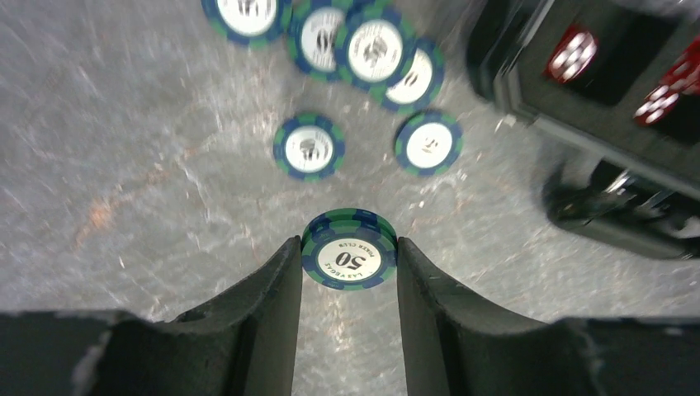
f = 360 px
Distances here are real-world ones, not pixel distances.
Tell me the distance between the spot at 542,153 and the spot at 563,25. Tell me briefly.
Just about 0.102 m.

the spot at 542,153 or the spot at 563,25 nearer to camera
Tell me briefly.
Closer: the spot at 563,25

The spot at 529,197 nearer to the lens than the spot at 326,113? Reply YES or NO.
NO.

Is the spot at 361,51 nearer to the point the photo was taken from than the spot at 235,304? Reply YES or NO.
NO.

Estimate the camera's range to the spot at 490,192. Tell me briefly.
The camera is 0.232 m from the spot at 490,192.

